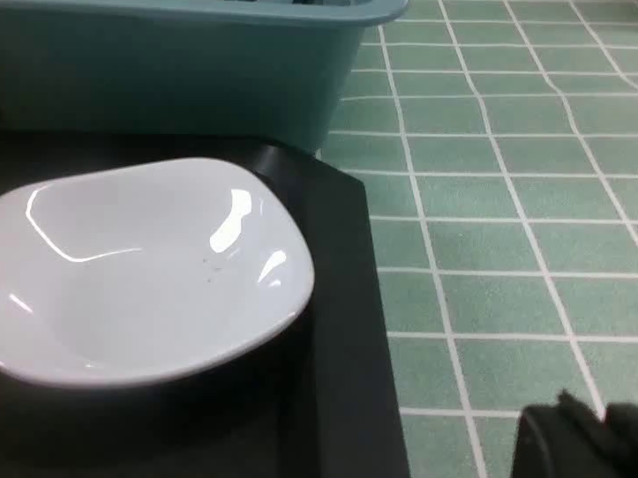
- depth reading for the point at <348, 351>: 29 cm.
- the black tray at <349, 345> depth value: 29 cm.
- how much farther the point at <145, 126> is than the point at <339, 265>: 9 cm.
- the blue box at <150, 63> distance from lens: 38 cm.
